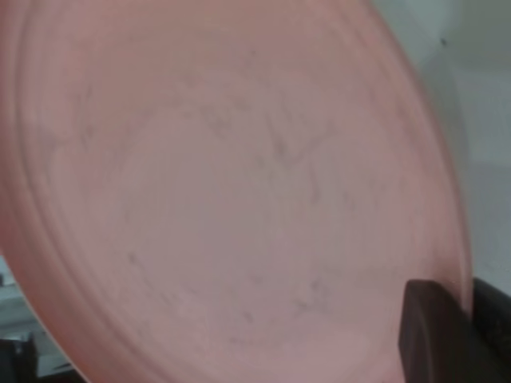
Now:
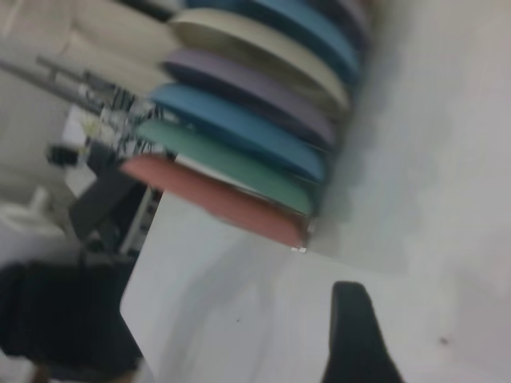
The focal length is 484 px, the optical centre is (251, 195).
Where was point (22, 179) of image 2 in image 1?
out of view
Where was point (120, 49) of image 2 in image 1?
out of view
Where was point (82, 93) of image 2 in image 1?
out of view
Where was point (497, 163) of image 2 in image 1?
out of view
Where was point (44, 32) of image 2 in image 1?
out of view
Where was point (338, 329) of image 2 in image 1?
on the gripper
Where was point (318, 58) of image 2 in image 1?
out of view
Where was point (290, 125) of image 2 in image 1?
out of view
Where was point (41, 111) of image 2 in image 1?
out of view
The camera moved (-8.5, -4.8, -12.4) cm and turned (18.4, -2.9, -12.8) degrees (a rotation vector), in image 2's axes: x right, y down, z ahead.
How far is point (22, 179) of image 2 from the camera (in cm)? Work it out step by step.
Same point in image 1: out of view, so can't triangulate
Depth by eye ~ 285.5 cm
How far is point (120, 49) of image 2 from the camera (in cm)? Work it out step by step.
Same point in image 1: out of view, so can't triangulate
Depth by eye ~ 89.9 cm
